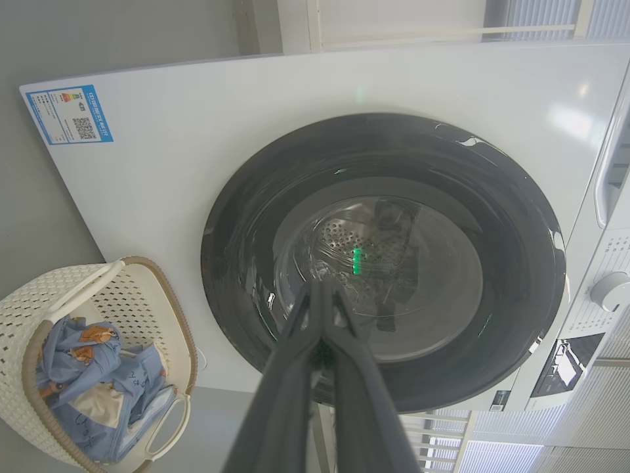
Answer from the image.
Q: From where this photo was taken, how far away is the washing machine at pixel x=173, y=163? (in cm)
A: Roughly 40.1cm from the viewpoint.
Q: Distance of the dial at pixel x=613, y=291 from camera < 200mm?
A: No
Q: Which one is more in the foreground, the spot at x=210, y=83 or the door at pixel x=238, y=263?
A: That's the spot at x=210, y=83.
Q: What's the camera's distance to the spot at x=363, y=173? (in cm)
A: I'd say 35.3cm.
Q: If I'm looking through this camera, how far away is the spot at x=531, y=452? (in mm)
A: That's 1866mm.
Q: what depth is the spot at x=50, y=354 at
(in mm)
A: 398mm or so.
